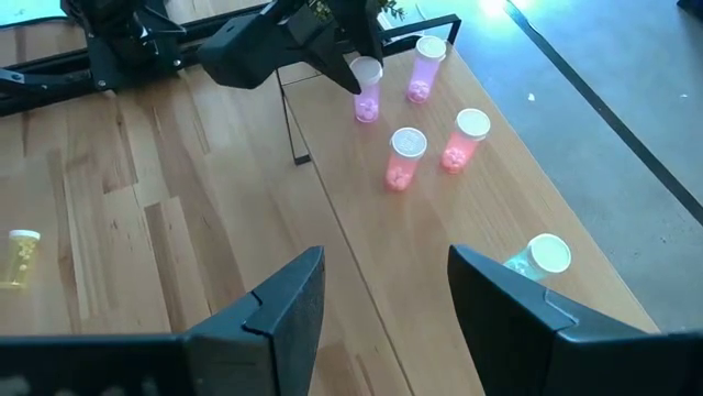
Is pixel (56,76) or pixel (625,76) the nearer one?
pixel (56,76)
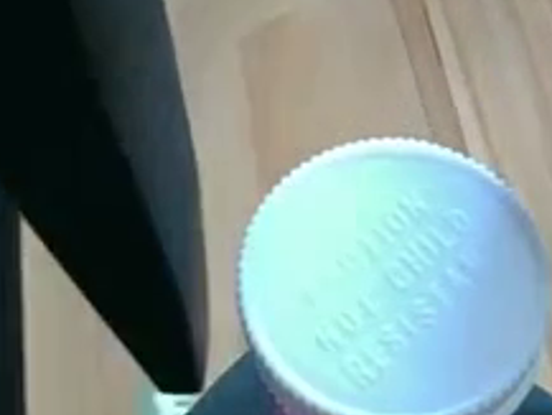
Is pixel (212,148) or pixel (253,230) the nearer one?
pixel (253,230)
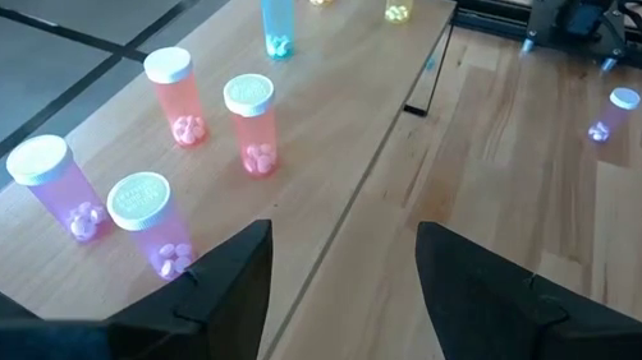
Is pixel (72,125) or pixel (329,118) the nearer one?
pixel (329,118)
